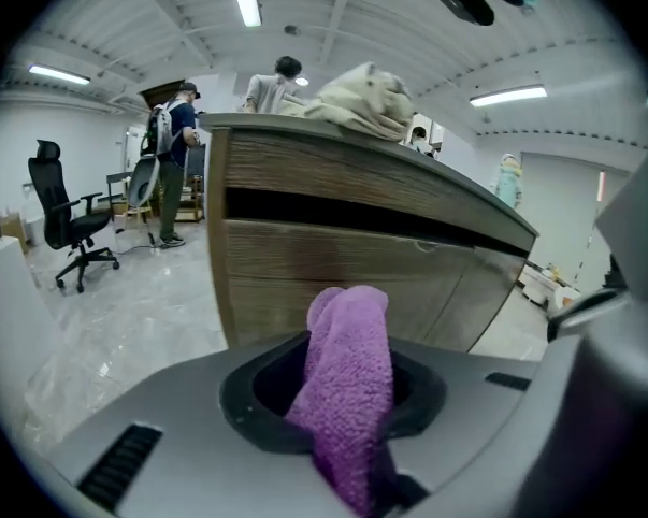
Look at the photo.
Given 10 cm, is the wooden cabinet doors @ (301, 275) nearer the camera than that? Nope.
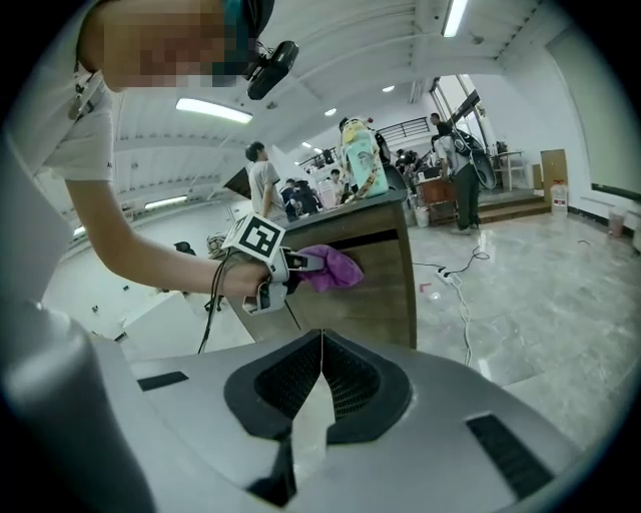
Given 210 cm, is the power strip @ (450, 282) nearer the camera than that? Yep.
